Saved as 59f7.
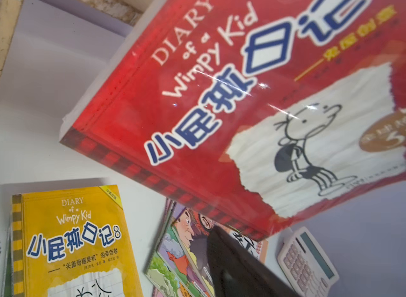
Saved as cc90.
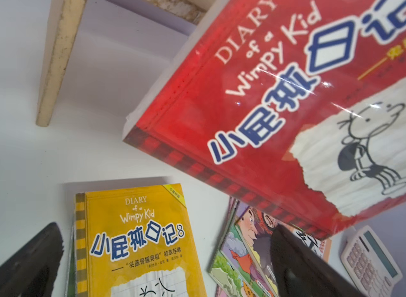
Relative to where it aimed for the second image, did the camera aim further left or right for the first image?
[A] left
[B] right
B

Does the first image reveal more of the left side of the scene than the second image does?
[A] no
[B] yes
A

